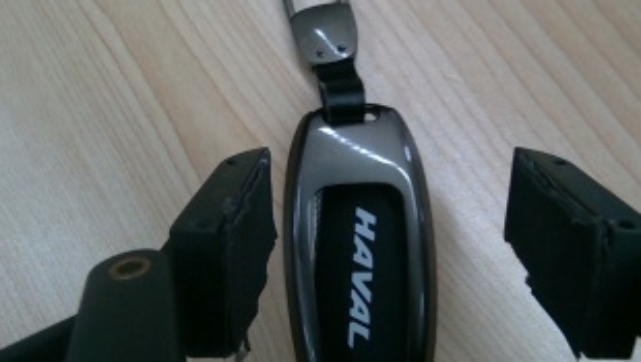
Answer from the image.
The z-distance from the camera to the dark metallic car key fob near (364, 269) is 5 inches.
The distance between the camera and the spot at (393, 321) comes out to 5 inches.
The distance between the lens and the spot at (489, 249) is 5 inches.
The spot at (42, 307) lies at roughly 6 inches from the camera.
